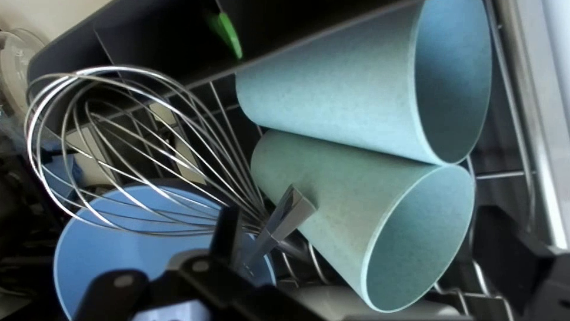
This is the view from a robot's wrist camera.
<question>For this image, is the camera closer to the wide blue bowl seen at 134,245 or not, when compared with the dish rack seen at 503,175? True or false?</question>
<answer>false</answer>
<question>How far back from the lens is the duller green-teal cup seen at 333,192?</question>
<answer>0.233 m</answer>
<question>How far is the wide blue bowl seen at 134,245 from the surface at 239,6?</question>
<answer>0.253 m</answer>
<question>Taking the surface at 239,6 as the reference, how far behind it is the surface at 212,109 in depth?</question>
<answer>0.172 m</answer>
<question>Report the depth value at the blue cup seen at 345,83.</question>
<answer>0.200 m</answer>
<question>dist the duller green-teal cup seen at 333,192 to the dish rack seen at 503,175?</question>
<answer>0.114 m</answer>
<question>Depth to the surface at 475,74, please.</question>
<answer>0.238 m</answer>
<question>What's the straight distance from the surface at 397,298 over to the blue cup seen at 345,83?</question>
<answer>0.131 m</answer>
